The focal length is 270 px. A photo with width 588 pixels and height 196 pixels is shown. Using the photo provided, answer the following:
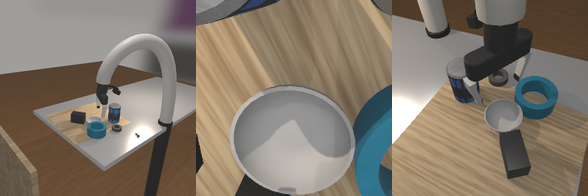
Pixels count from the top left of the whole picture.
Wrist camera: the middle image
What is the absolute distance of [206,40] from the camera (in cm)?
21.7

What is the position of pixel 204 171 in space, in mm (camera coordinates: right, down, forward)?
(-85, 70, 265)

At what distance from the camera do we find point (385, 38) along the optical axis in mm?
199

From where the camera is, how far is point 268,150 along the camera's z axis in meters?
0.24

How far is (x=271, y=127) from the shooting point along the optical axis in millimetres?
234

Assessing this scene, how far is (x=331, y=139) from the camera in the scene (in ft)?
0.75

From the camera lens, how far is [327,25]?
201 millimetres

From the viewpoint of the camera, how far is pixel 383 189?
0.20m

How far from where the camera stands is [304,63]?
0.701 ft

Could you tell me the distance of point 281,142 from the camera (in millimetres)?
238
